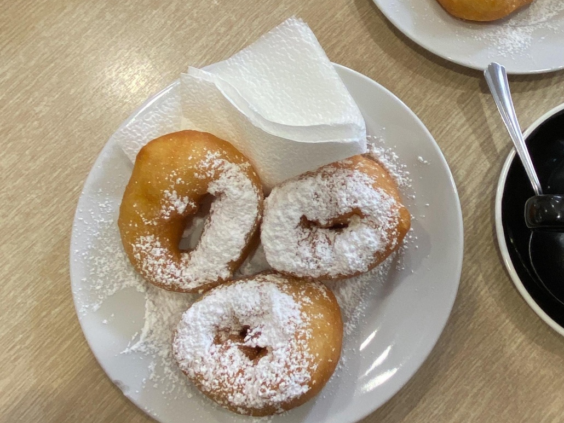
How far into the scene is the powdered sugar donut at <260, 342>, counting from the camera?
A. 465 mm
B. 237 mm
Answer: A
How far into the scene is the white round plate at <368, 336>, counting from the camera?
A. 880 mm
B. 1589 mm
C. 487 mm
D. 270 mm
Answer: C
How far into the scene is the folded paper napkin at <263, 105>, counting from the camera?
A. 495 mm
B. 1134 mm
C. 1715 mm
D. 749 mm
Answer: A
How far into the scene is pixel <152, 19>, counting from the camera?
A. 557 mm
B. 996 mm
Answer: A
